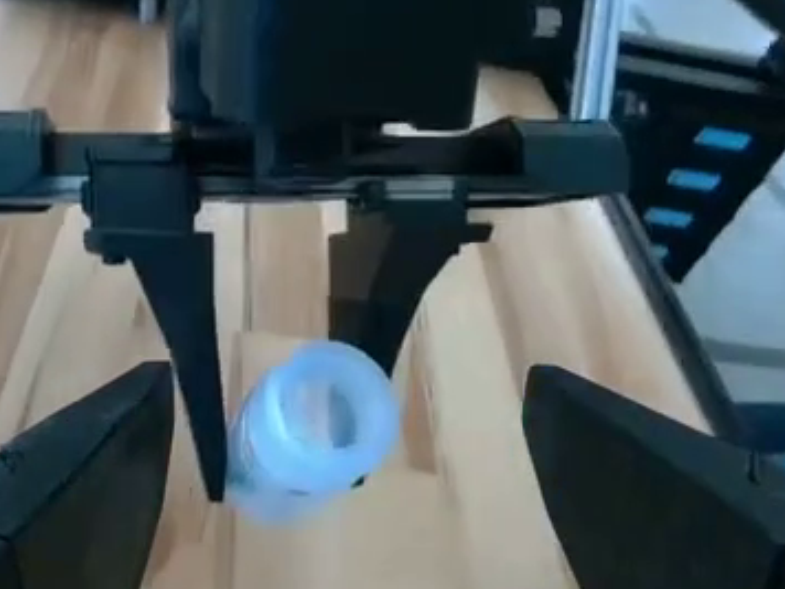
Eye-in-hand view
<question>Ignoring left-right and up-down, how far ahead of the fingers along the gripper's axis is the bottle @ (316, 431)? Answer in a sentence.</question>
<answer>Moving straight along its axis, the tool tip reaches the level of the bottle @ (316, 431) after 0.03 m.</answer>
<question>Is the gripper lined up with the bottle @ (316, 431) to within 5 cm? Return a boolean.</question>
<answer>true</answer>
